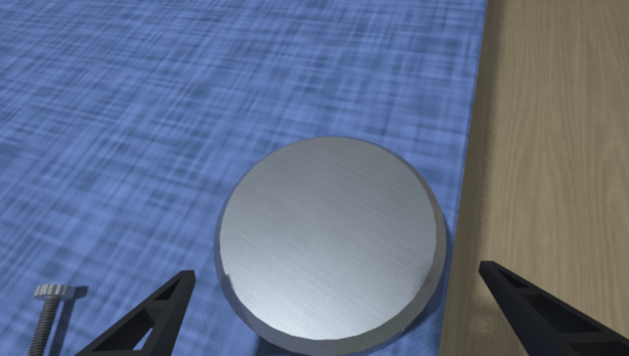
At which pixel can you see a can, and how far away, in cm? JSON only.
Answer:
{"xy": [330, 246], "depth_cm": 11.2}

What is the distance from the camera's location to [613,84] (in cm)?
101.0

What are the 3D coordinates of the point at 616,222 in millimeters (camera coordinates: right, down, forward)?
(728, 107, 792)

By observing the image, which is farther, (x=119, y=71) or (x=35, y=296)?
(x=119, y=71)

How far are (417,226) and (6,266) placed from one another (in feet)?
0.654

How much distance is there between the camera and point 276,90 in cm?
20.8

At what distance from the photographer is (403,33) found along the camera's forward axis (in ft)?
0.726

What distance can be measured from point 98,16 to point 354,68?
237 millimetres

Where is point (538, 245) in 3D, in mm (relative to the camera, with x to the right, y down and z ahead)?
(538, 161, 786)

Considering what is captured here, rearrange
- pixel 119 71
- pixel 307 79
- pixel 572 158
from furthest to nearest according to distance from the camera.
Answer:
pixel 572 158 > pixel 119 71 > pixel 307 79

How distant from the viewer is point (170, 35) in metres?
0.255

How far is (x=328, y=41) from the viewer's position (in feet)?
0.746

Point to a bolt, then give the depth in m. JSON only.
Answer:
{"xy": [48, 314], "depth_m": 0.140}

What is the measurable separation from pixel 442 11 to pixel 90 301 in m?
0.270

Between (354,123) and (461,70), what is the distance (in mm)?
75

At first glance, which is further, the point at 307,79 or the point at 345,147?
the point at 307,79

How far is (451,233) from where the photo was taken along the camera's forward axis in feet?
0.477

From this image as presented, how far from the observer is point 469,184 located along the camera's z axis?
894 millimetres

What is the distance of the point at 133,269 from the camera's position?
0.510 feet
